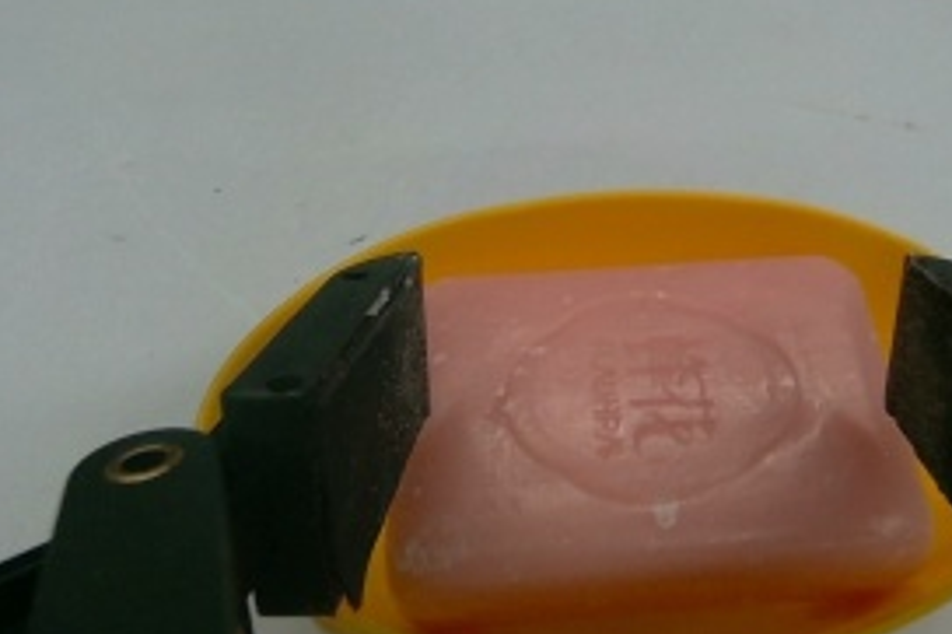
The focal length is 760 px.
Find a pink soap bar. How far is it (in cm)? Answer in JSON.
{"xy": [663, 464], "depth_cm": 10.8}
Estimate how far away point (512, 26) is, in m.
0.247
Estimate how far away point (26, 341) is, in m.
0.179
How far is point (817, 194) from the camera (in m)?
0.208
